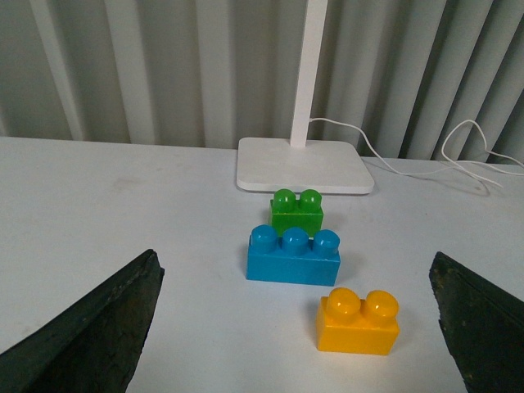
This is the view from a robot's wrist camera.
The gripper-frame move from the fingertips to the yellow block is 70 mm to the right, 155 mm down and 103 mm forward.
